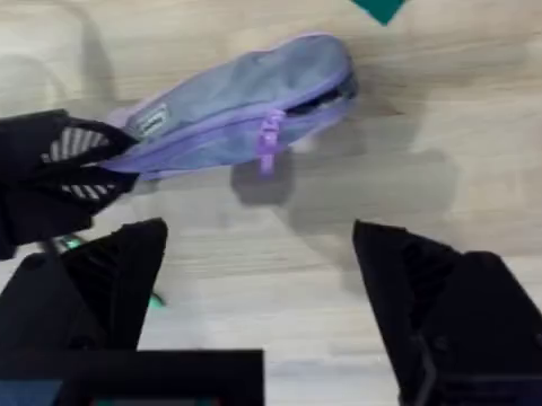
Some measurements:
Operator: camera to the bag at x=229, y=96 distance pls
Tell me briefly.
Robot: The camera is 28.8 cm from the bag at x=229, y=96.
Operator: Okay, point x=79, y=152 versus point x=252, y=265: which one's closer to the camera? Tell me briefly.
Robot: I'd say point x=79, y=152.
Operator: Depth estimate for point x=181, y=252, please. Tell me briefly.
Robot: Its depth is about 40.8 cm.
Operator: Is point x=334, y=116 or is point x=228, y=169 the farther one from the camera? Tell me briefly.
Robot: It's point x=228, y=169.
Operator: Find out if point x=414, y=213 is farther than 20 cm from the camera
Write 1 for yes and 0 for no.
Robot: 1
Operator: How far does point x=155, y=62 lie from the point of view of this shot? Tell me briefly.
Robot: Roughly 37.3 cm from the viewpoint.
